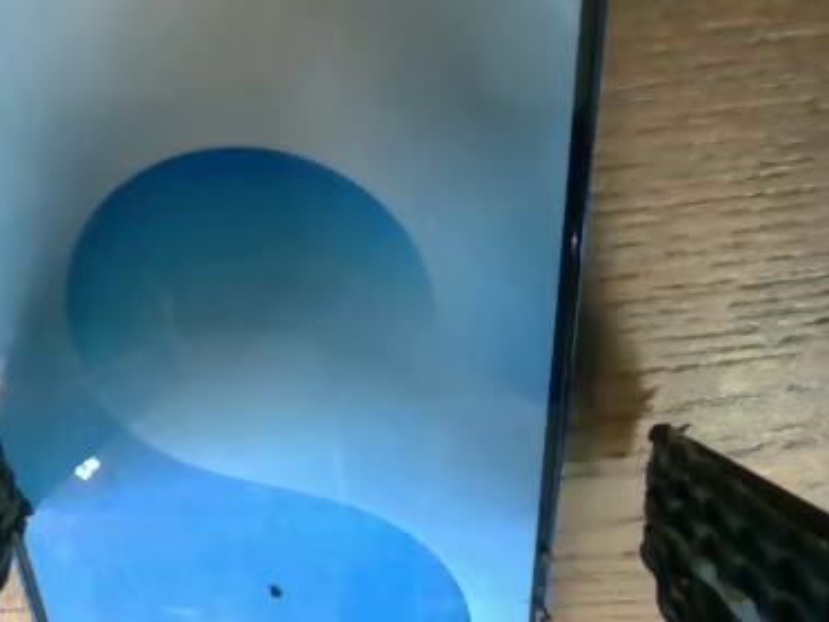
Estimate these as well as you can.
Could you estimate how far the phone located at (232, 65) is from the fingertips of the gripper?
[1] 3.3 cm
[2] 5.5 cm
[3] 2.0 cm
[2]
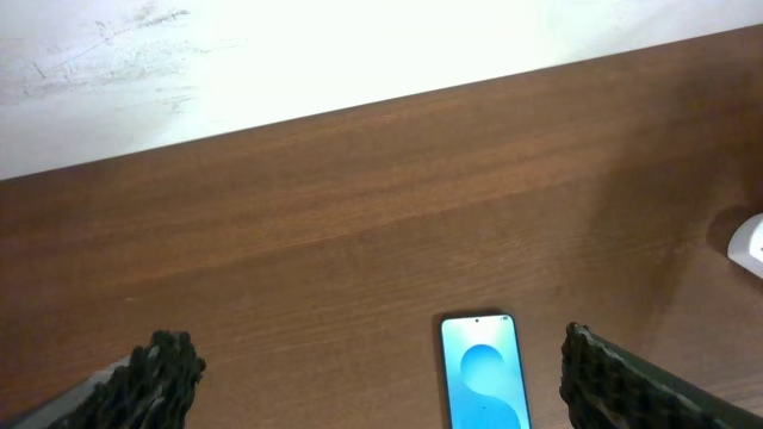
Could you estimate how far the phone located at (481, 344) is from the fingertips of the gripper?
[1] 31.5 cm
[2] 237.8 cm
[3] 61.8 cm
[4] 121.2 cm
[1]
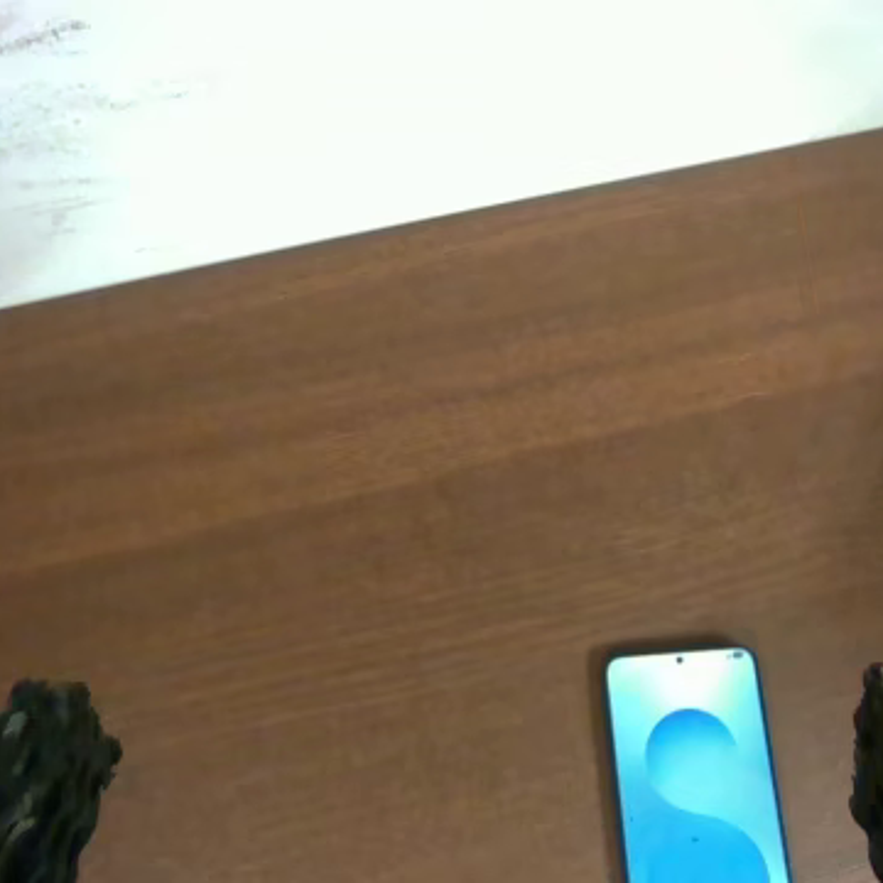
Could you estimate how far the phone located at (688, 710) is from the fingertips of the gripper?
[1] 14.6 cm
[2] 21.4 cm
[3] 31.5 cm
[3]
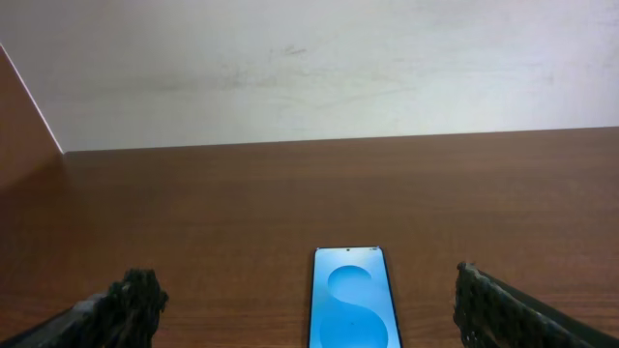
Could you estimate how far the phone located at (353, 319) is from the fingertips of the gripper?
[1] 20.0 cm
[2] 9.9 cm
[1]
